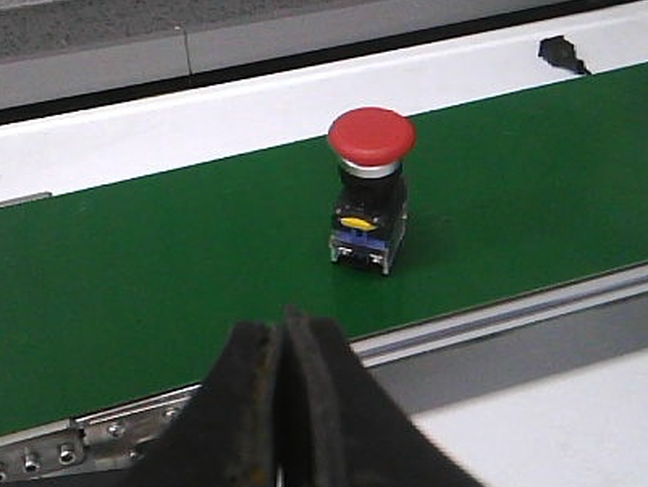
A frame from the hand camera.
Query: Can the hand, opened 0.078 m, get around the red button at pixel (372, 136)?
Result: Yep
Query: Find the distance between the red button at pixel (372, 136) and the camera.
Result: 13.1 in
